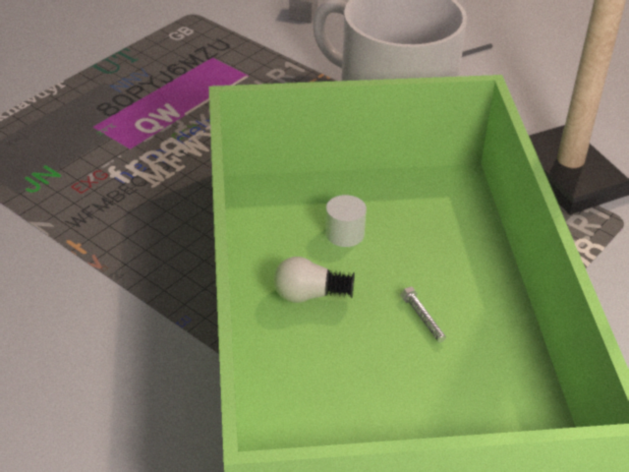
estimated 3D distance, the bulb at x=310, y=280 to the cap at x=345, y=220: 5.9 centimeters
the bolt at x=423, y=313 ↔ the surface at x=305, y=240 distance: 10.1 centimeters
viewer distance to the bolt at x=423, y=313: 60.4 centimeters
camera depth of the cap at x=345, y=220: 64.0 centimeters
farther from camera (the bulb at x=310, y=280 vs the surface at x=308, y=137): The surface at x=308, y=137
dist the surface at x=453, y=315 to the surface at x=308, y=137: 16.8 centimeters
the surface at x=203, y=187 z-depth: 70.3 centimeters
